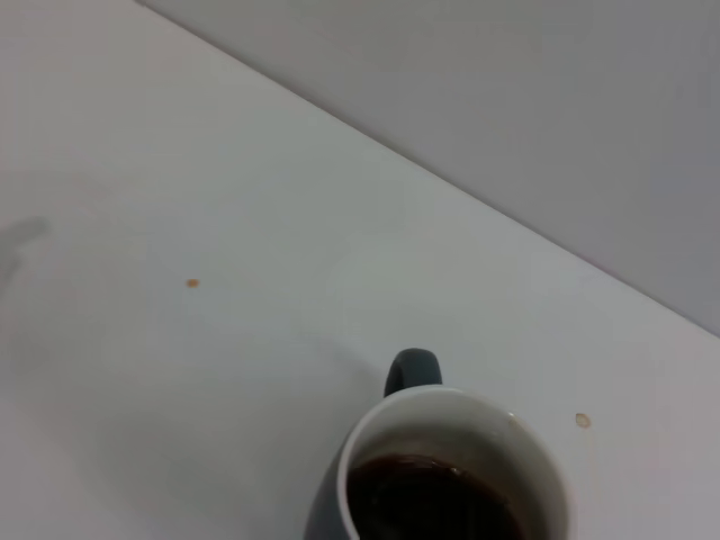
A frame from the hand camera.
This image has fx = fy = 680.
**Give the depth of pixel <677, 470> relative to the camera. In cm, please. A rough figure will do. Just the number.**
34

**I'd like the distance from the camera to pixel <95, 403>. In cm, please. A rough figure will do. Just the number.**
32

**How far away from the viewer does pixel <612, 441> sit (cm)? A rough figure will do. Just the number.**
34

**Depth to pixel <388, 307>, please. In cm, please. A rough figure will do. Just the number.**
38

**Estimate how far from the lens pixel <701, 249> is. In cm, please. A rough figure will do. Just the number.**
37

**How far from the camera would you say pixel <216, 374> is (cm)? A rough figure will do. Just the number.**
34

